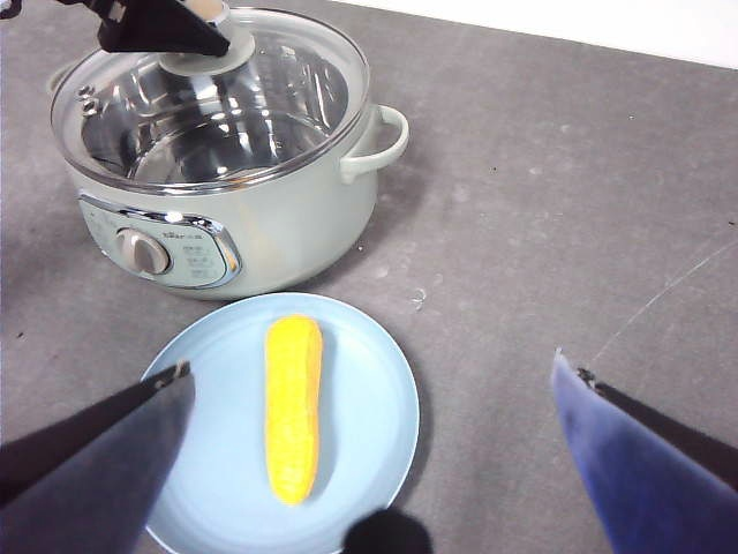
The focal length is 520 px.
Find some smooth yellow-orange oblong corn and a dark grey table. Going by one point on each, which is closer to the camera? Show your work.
Smooth yellow-orange oblong corn: pixel (293, 409), depth ≈ 33.9 cm
Dark grey table: pixel (552, 208), depth ≈ 50.0 cm
Compare the depths: 33.9 < 50.0
Closer: smooth yellow-orange oblong corn
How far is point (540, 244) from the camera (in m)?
0.474
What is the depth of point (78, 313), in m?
0.436
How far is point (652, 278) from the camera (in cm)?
44.5
